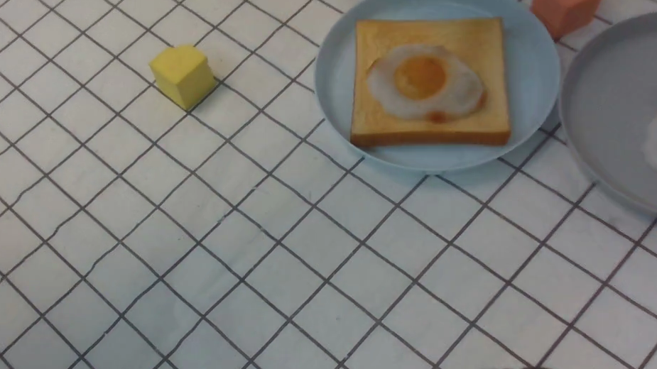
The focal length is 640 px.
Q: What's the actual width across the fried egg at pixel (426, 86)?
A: 89 mm
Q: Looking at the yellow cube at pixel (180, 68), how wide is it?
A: 49 mm
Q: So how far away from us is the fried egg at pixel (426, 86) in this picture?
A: 502 mm
